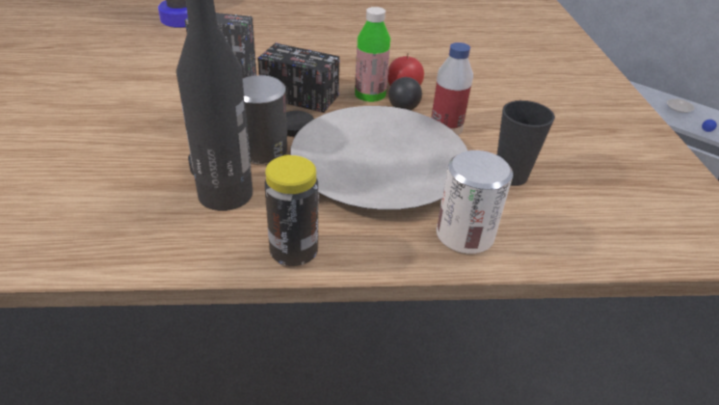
<question>Guess how far the box at pixel (303, 75) is from the lens.</question>
<answer>The camera is 93.2 cm from the box at pixel (303, 75).</answer>
<question>Find the distance between the spot at pixel (243, 200) and the camera.</question>
<answer>Roughly 76.3 cm.</answer>
<question>Of the bottle at pixel (453, 88) and the spot at pixel (200, 70), which has the smaller depth?</question>
<answer>Going with the spot at pixel (200, 70).</answer>
<question>Seen from the camera, which is farther off, the spot at pixel (667, 95) or the cup at pixel (521, 137)?</question>
<answer>Farther: the spot at pixel (667, 95)</answer>
<question>How much more depth does the spot at pixel (602, 78) have than the spot at pixel (448, 66)?</question>
<answer>24.1 cm farther.</answer>
<question>Distance of the spot at pixel (189, 142) from the lens?</question>
<answer>The depth is 70.6 cm.</answer>
<question>What's the distance from my viewpoint to the spot at pixel (172, 46)?</question>
<answer>I'd estimate 113.1 cm.</answer>
<question>What's the 3D distance the box at pixel (303, 75) to the bottle at pixel (453, 88)?</question>
<answer>Roughly 24.3 cm.</answer>
